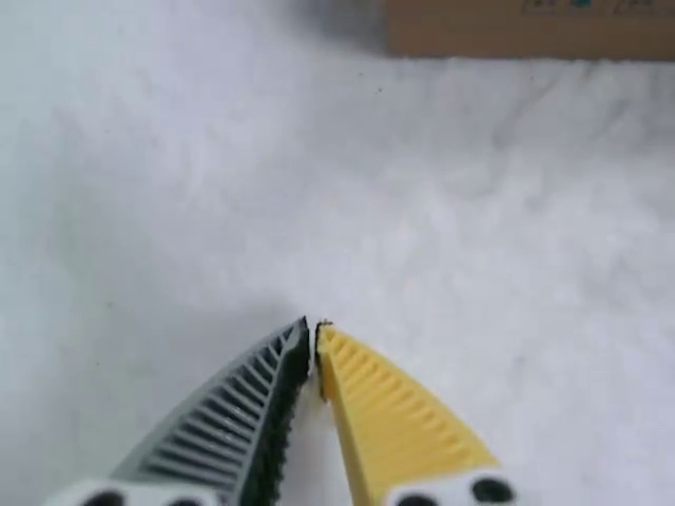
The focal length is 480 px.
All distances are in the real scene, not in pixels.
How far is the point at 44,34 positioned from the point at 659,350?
23.1cm

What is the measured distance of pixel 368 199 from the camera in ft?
0.49

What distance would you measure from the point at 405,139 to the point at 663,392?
10.1cm

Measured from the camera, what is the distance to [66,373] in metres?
0.16

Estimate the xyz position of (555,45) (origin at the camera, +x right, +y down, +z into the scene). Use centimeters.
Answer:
(6.4, -6.2, 14.1)

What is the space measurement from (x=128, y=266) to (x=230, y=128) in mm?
58

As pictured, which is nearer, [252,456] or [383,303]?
[252,456]

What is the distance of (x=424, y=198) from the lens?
14.6 cm

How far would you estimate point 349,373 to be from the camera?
4.47 inches

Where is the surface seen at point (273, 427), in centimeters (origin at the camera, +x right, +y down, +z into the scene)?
(-1.3, 3.6, 9.9)

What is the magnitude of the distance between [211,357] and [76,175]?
8.2 cm

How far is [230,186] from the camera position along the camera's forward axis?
0.516 ft

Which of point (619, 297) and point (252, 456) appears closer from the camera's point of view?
point (252, 456)

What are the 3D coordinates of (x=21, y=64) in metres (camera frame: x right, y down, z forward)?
(-0.120, -0.072, 0.180)

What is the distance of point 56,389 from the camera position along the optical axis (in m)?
0.16

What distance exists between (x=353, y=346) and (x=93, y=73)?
0.14 m

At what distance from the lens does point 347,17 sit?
0.512ft

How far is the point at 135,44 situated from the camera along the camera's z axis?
0.563 feet

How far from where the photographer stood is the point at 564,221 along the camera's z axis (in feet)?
0.46

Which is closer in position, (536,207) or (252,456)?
(252,456)

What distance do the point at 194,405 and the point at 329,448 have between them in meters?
0.05
